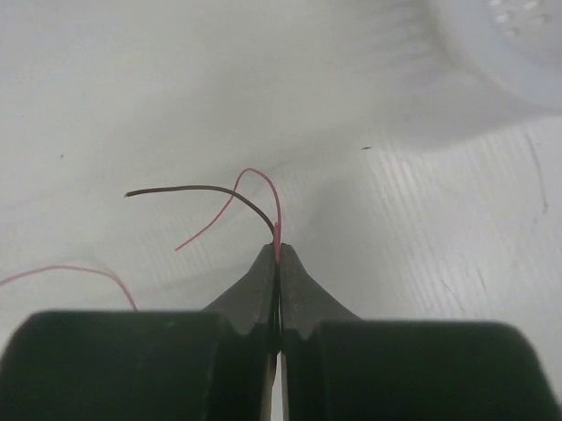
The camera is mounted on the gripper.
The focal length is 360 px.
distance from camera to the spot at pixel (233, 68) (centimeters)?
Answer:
The depth is 25 centimeters.
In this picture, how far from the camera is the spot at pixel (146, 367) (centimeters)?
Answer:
It's 3 centimeters away.
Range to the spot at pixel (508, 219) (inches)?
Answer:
Maybe 9 inches.
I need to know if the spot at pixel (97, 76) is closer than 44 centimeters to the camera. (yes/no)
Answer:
Yes
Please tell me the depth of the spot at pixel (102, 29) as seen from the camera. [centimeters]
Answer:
Approximately 26 centimeters.
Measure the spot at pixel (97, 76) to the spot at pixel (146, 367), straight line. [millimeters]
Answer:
I get 286 millimeters.
